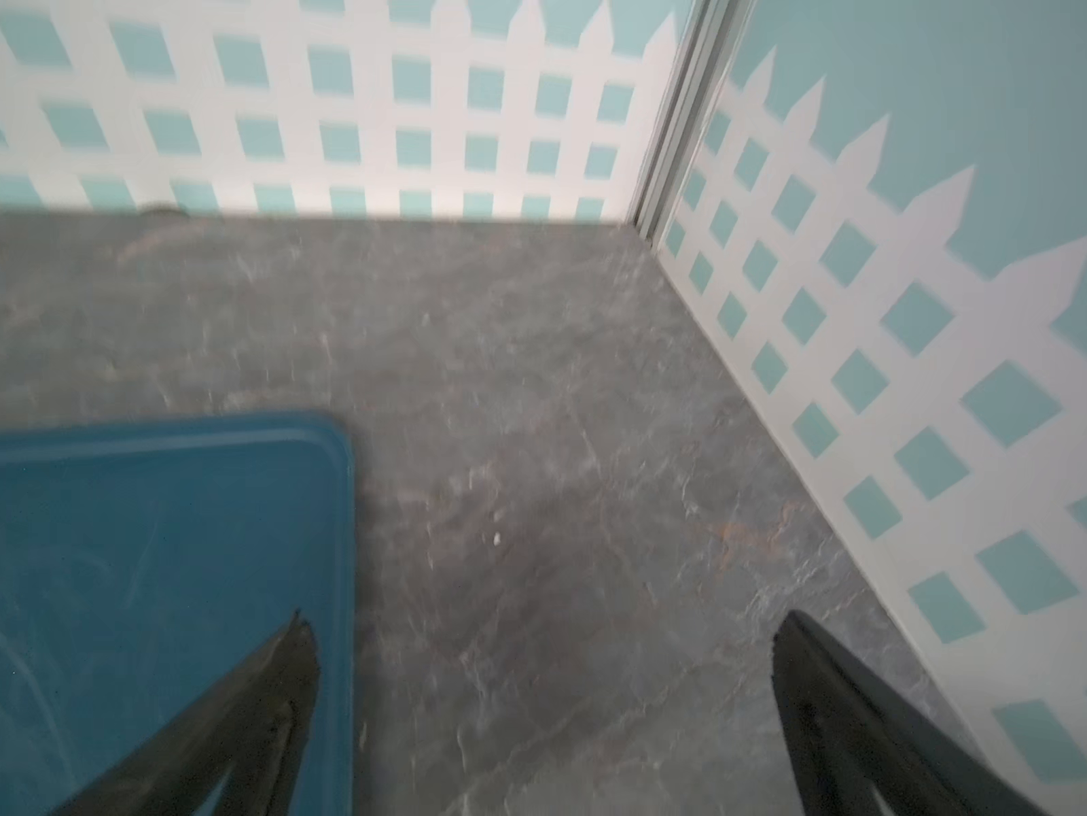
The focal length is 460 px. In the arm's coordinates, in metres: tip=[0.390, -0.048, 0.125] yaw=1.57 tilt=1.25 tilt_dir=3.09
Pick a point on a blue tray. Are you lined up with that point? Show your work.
Blue tray: at (108, 556)
Where the gripper would land if it went straight down: (494, 761)
Error right in the picture ≈ -0.173 m
Error up in the picture ≈ 0.060 m
Picture right, in the arm's axes = (cos(yaw), sin(yaw)) = (cos(1.57), sin(1.57)) = (0.001, 1.000)
Picture up, in the arm's axes = (-sin(yaw), cos(yaw)) = (-1.000, 0.001)
Move = error right × picture right + error up × picture up = -0.173 × (0.001, 1.000) + 0.060 × (-1.000, 0.001) = (-0.060, -0.173) m
Goal = tip + move = (0.390, -0.048) + (-0.060, -0.173) = (0.330, -0.221) m
Length of the move = √((-0.060)² + (-0.173)²) = 0.183 m
Lined up (within 0.02 m)? 0.183 ≥ 0.02, so no
